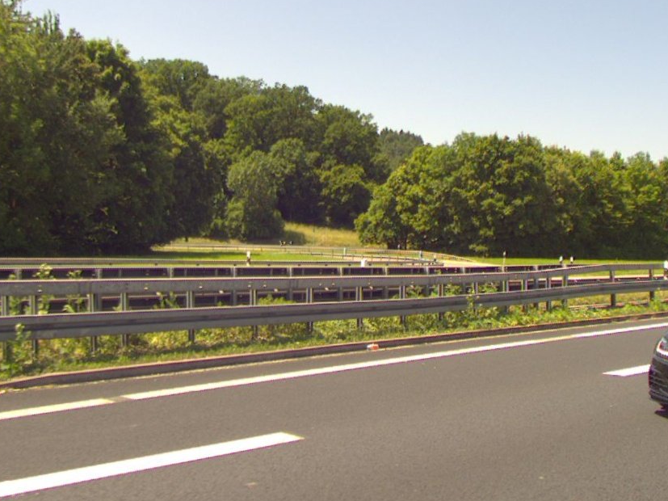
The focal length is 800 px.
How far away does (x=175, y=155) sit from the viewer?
64.2m

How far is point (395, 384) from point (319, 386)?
964mm

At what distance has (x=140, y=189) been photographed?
5034cm

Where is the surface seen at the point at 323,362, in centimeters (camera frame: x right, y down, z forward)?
(-16, 155, 1154)

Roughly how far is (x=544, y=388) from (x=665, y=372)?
1560 mm

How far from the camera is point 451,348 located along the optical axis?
45.0 feet

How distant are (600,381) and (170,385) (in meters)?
5.25

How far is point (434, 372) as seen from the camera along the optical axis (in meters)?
10.7

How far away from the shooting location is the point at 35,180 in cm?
4326

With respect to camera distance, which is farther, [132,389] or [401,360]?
[401,360]

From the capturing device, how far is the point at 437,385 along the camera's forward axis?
9.56 meters

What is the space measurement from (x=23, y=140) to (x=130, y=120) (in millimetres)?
14002

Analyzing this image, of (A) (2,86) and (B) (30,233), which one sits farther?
(B) (30,233)

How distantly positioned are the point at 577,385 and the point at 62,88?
135ft

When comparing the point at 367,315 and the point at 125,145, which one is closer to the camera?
the point at 367,315

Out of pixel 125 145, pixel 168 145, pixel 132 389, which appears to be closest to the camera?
pixel 132 389

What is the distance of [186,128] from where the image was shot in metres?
64.7

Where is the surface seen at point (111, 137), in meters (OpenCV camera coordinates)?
(-13.34, -6.52, 47.19)

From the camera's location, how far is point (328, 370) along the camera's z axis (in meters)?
10.9

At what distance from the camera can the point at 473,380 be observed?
10.2 metres

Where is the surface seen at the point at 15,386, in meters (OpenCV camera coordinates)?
(-3.73, 1.53, 9.08)

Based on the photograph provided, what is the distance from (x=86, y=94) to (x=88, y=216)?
8007 millimetres

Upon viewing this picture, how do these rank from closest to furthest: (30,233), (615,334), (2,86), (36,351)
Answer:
(36,351) < (615,334) < (2,86) < (30,233)
